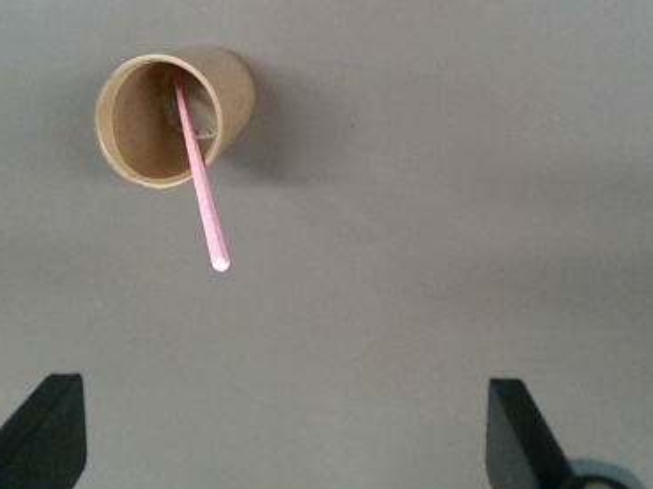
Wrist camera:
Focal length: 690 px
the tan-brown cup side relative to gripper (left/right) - Left.
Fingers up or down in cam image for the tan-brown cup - Up.
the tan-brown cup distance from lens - 46 cm.
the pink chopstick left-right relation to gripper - Left.
